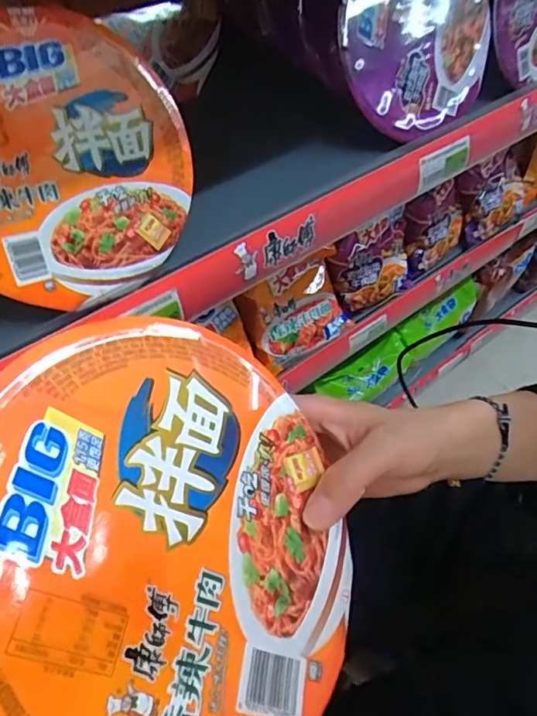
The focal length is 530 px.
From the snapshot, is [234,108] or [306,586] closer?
[306,586]

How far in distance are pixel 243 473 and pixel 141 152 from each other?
26.1cm

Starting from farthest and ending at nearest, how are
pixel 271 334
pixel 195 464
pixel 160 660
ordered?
pixel 271 334 → pixel 195 464 → pixel 160 660

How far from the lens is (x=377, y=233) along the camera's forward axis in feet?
2.41

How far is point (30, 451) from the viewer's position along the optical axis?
18.5 cm

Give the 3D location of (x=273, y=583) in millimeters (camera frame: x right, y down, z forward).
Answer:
(2, 99, 234)

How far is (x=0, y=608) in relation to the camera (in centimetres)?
16.3

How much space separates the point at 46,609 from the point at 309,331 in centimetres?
56.6

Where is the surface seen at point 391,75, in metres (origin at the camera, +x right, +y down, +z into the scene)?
(0.117, -0.268, 0.504)

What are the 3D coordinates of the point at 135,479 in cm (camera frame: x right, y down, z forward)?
(-5.2, 4.8, 20.8)

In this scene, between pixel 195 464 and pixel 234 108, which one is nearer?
pixel 195 464

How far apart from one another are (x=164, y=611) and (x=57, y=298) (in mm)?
249

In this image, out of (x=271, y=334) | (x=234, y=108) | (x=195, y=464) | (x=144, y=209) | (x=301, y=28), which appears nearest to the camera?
(x=195, y=464)

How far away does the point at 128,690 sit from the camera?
7.11 inches

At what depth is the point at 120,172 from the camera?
38.3 centimetres

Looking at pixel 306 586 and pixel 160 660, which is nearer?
pixel 160 660

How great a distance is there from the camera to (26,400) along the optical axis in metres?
0.19

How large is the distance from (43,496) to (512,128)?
2.096ft

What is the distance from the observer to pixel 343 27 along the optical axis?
47.2 cm

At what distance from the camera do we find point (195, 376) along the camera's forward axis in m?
0.24

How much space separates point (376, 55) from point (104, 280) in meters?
0.33

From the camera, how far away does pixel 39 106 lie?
0.34 m

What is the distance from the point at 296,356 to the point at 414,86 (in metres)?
0.34
